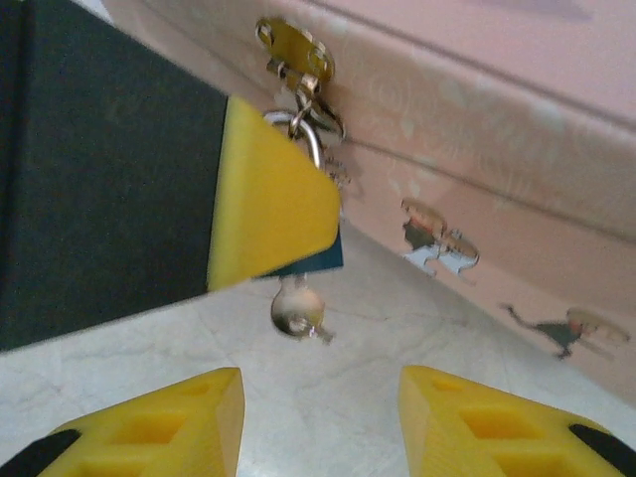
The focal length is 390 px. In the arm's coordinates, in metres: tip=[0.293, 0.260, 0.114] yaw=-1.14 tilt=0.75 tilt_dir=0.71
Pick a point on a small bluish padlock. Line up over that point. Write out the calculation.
Small bluish padlock: pixel (323, 256)
Spot straight below the gripper: (372, 363)
Gap right in the image ≈ 0.002 m
Gap up in the image ≈ 0.031 m
Image right, in the arm's axes = (cos(yaw), sin(yaw)) = (cos(-1.14), sin(-1.14)) = (0.418, -0.909)
Image up, in the arm's axes = (-sin(yaw), cos(yaw)) = (0.909, 0.418)
Move = gap right * image right + gap up * image up = 0.002 * (0.418, -0.909) + 0.031 * (0.909, 0.418) = (0.029, 0.011) m
Goal = tip + move = (0.293, 0.260) + (0.029, 0.011) = (0.322, 0.271) m
Length of the move = sqrt(0.029^2 + 0.011^2) = 0.031 m
Lined up to begin with (within 0.02 m)? 0.031 >= 0.02, so no
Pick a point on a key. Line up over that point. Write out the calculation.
Key: pixel (296, 308)
Spot straight below the gripper: (372, 363)
Gap right in the image ≈ -0.006 m
Gap up in the image ≈ 0.018 m
Image right, in the arm's axes = (cos(yaw), sin(yaw)) = (cos(-1.14), sin(-1.14)) = (0.418, -0.909)
Image up, in the arm's axes = (-sin(yaw), cos(yaw)) = (0.909, 0.418)
Move = gap right * image right + gap up * image up = -0.006 * (0.418, -0.909) + 0.018 * (0.909, 0.418) = (0.014, 0.013) m
Goal = tip + move = (0.293, 0.260) + (0.014, 0.013) = (0.307, 0.273) m
Length of the move = sqrt(0.014^2 + 0.013^2) = 0.019 m
Lined up to begin with (within 0.02 m)? 0.019 < 0.02, so yes
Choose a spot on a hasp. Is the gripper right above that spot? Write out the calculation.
Hasp: pixel (293, 45)
Spot straight below the gripper: (372, 363)
Gap right in the image ≈ 0.001 m
Gap up in the image ≈ 0.077 m
Image right, in the arm's axes = (cos(yaw), sin(yaw)) = (cos(-1.14), sin(-1.14)) = (0.418, -0.909)
Image up, in the arm's axes = (-sin(yaw), cos(yaw)) = (0.909, 0.418)
Move = gap right * image right + gap up * image up = 0.001 * (0.418, -0.909) + 0.077 * (0.909, 0.418) = (0.070, 0.031) m
Goal = tip + move = (0.293, 0.260) + (0.070, 0.031) = (0.363, 0.291) m
Length of the move = sqrt(0.070^2 + 0.031^2) = 0.077 m
Lined up (within 0.02 m)? 0.077 >= 0.02, so no
